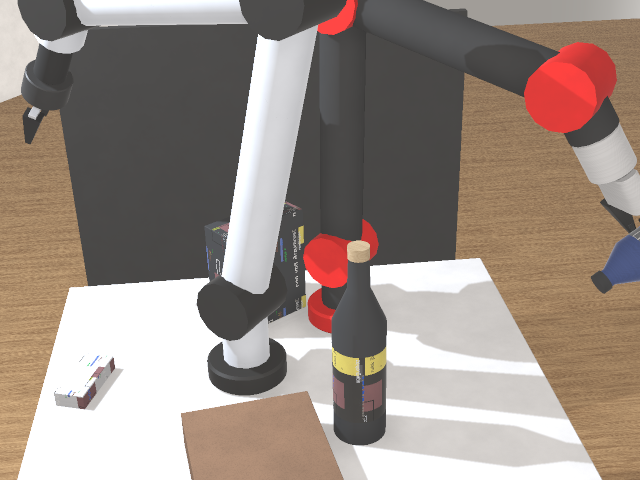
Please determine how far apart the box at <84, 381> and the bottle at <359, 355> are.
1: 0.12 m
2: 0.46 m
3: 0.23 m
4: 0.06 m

2

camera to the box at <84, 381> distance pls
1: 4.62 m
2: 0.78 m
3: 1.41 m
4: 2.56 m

3

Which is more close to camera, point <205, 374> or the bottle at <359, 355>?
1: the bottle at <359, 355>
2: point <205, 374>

1

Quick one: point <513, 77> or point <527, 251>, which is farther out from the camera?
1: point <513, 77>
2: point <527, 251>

2

